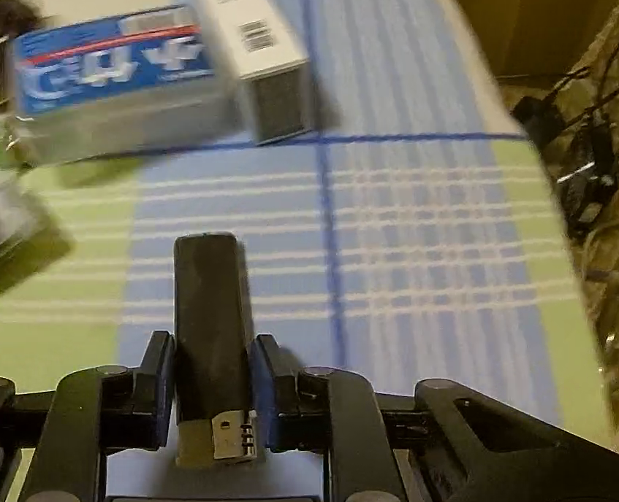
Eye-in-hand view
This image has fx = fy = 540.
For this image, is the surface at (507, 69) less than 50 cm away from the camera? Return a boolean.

False

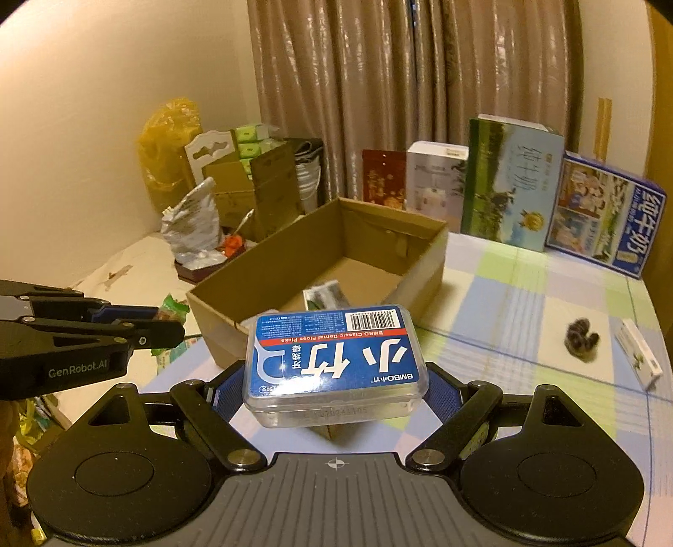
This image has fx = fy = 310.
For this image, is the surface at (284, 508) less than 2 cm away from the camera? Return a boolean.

False

